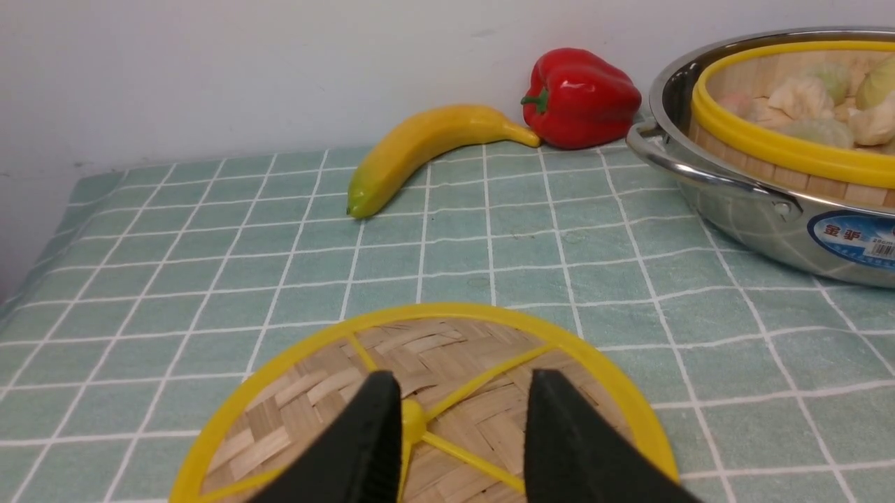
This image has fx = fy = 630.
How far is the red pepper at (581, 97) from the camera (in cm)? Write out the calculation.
Real span ≈ 7.6 cm
Edge pixels: (557, 147), (601, 59)
Apparent span = sqrt((601 - 557)^2 + (147 - 59)^2) = 98 px
Depth = focal length * real span / apparent span = 630 * 7.6 / 98 = 48.9 cm
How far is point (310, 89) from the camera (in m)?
0.553
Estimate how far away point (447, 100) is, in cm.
56.2
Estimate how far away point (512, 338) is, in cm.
32.9
